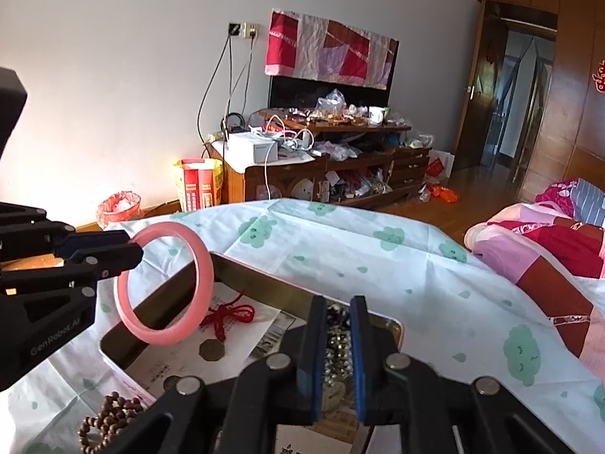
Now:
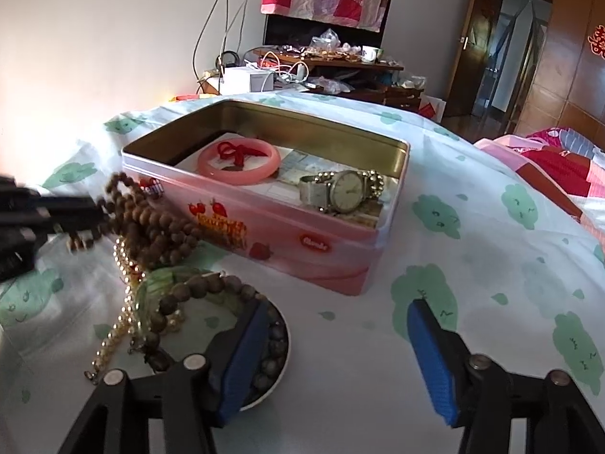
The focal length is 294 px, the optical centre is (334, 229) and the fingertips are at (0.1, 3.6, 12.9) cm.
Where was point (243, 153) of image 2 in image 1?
[223, 315]
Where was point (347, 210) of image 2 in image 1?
[330, 409]
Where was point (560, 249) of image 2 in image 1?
[556, 406]
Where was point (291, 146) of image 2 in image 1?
[278, 306]
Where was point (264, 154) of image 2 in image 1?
[246, 320]
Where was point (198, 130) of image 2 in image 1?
[178, 286]
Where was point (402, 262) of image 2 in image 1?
out of view
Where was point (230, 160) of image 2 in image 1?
[211, 328]
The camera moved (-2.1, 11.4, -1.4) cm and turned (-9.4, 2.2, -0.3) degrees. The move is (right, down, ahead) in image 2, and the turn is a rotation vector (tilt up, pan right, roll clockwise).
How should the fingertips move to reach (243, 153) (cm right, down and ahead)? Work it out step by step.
Match in image 1: (223, 315)
Lens distortion: too large to triangulate
Estimated depth ≈ 27.1 cm
Right of the camera ≈ -9.0 cm
Down from the camera ≈ -7.5 cm
Offset = (right, down, depth) - fingertips = (-9.0, -7.5, 27.1) - (0.1, 3.6, 12.9) = (-9.1, -11.1, 14.2) cm
Between the fingers? no
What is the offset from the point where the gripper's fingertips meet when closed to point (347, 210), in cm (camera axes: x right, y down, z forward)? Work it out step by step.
Match in image 1: (330, 409)
Lens distortion: too large to triangulate
Estimated depth ≈ 22.1 cm
Right of the camera = (x - centre x) · depth / focal length = (347 - 334) · 22.1 / 294 = 1.0 cm
Down from the camera = (y - centre y) · depth / focal length = (210 - 229) · 22.1 / 294 = -1.4 cm
Offset = (right, down, depth) - fingertips = (1.0, -1.4, 22.1) - (0.1, 3.6, 12.9) = (0.9, -5.0, 9.2) cm
Between the fingers? no
